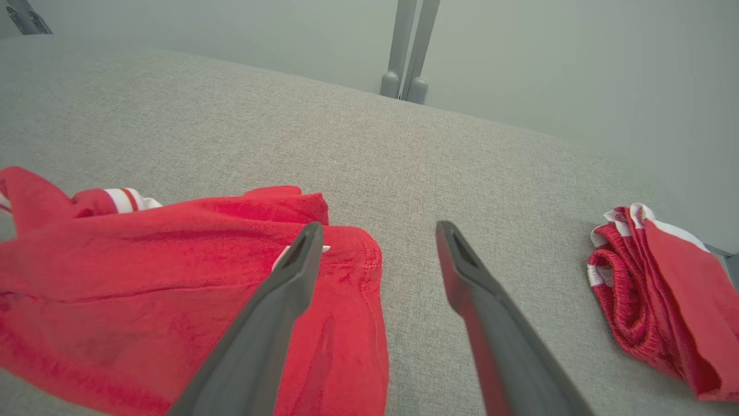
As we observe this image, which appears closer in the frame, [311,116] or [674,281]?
[674,281]

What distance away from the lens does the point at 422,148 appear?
0.33m

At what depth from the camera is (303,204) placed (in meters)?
0.18

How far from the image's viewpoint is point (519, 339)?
0.207 feet

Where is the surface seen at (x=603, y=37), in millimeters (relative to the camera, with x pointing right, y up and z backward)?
(434, 314, -506)

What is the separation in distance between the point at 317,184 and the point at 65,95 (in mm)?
326

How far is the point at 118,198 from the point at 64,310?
7.1 centimetres

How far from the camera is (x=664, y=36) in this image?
1.561 ft

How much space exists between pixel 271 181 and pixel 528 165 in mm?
291

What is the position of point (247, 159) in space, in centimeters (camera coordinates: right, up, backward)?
(-12.1, 4.8, -28.2)

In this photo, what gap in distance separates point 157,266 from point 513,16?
2.153ft

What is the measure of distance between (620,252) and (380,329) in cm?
22.1

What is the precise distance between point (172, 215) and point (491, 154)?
0.32 m

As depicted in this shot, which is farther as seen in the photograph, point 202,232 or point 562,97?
point 562,97

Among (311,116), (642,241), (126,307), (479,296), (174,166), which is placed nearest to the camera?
(479,296)

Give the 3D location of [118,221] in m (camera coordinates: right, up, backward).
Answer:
(-0.126, -0.007, -0.140)

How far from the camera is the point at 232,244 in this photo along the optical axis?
0.16 metres

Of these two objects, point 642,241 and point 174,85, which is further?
point 174,85

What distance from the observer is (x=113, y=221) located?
13.9 cm

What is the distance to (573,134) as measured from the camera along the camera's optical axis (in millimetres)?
667

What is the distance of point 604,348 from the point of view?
22.2cm

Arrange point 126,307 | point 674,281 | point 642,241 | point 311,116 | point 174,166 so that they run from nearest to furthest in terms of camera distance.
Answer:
point 126,307 < point 674,281 < point 642,241 < point 174,166 < point 311,116

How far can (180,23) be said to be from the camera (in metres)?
0.66
